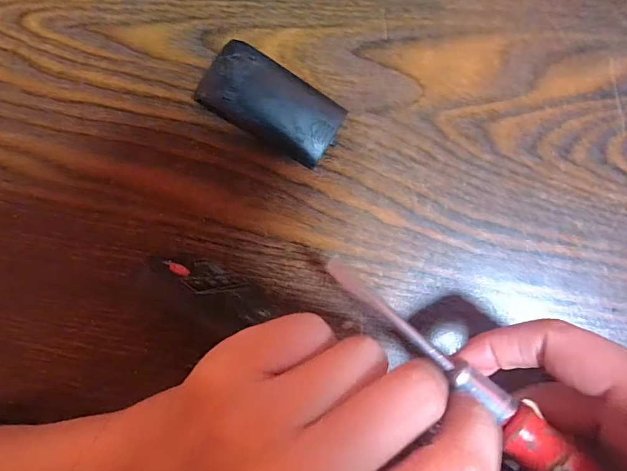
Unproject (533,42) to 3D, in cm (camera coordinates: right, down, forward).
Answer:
(10.4, -9.1, 20.4)

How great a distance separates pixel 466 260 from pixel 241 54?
140 mm

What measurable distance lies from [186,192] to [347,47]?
0.345 ft

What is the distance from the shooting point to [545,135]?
0.201 m

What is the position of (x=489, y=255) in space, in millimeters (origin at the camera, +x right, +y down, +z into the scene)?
(81, 9, 198)

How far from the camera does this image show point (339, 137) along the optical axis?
205mm

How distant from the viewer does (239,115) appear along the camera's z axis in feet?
0.649

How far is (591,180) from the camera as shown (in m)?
0.198

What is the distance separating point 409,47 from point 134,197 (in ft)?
0.499

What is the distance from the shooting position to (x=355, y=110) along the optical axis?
207 millimetres

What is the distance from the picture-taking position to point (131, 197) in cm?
20.8

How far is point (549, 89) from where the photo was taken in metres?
0.203

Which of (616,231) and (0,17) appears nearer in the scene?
(616,231)

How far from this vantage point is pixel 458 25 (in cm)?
20.8

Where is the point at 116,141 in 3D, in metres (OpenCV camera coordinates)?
(-0.098, -0.047, 0.211)

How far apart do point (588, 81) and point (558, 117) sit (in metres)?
0.022

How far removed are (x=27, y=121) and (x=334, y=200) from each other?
157 mm

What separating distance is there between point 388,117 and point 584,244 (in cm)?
10.6

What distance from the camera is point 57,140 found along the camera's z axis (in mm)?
211
